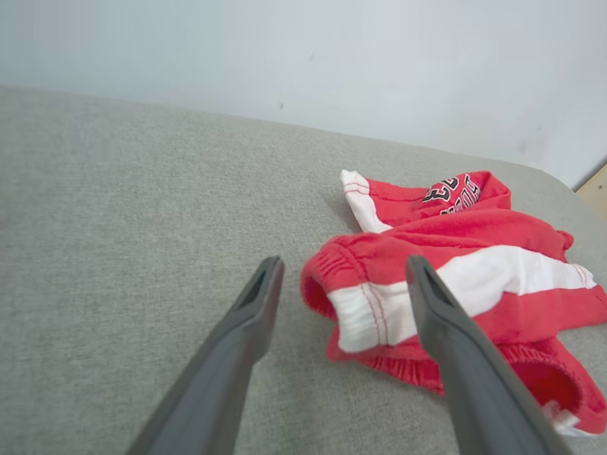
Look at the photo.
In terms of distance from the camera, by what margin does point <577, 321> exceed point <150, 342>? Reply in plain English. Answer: Looks like 0.080 meters.
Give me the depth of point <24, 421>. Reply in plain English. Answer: Its depth is about 0.104 meters.
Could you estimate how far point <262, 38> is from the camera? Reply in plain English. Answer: Looks like 0.489 meters.
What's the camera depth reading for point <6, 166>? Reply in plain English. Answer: 0.181 meters or so.
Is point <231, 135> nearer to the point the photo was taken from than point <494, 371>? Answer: no
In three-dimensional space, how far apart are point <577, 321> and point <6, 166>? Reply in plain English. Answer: ~0.395 meters
